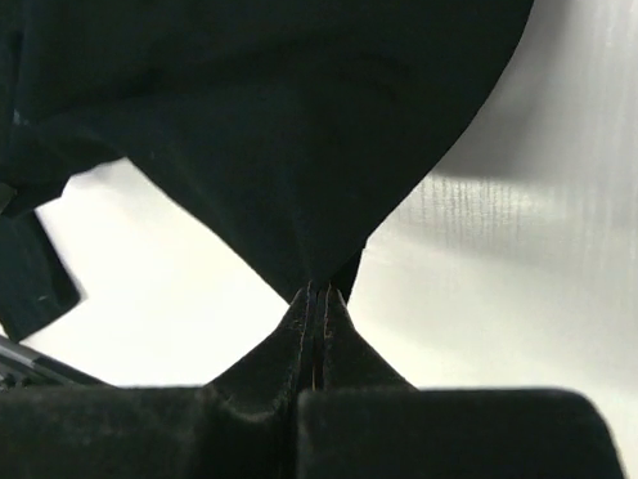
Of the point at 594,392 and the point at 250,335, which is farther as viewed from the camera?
the point at 250,335

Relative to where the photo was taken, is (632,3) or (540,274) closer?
(632,3)

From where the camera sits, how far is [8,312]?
0.494 m

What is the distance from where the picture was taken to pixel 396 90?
176mm

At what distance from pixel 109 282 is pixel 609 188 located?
327 millimetres

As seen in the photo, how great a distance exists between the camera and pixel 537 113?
160 mm

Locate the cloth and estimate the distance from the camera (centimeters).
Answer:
[287,72], 18.7 centimeters

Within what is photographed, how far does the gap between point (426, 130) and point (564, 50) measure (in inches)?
1.95

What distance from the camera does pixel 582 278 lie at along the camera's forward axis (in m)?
0.175

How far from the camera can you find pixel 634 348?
175 millimetres

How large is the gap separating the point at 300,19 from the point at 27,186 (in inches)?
7.30

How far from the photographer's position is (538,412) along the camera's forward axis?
3.3cm

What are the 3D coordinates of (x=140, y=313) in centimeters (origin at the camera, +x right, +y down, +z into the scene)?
(-12.6, 5.2, 36.5)

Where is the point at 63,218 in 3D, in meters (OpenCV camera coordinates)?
(-0.182, -0.015, 0.366)

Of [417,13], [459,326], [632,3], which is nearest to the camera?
[632,3]

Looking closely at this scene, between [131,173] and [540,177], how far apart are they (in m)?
0.225

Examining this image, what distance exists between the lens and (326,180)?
0.590 ft

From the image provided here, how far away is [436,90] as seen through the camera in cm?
17.1
